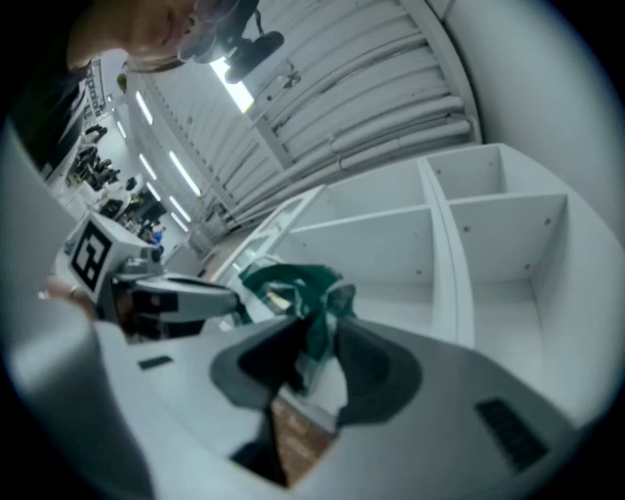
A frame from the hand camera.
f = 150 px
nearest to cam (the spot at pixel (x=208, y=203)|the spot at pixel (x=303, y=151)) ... the spot at pixel (x=303, y=151)
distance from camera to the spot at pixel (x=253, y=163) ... 6.3 feet
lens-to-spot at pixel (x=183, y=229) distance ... 14.2 feet
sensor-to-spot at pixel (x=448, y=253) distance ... 0.5 feet
